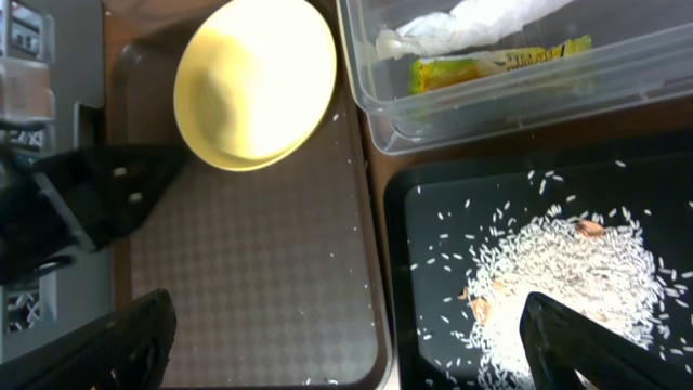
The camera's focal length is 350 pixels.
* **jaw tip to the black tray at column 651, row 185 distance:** 26.7 cm
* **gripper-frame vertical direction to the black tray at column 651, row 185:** down
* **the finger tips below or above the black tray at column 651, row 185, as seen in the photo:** below
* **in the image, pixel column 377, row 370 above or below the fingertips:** below
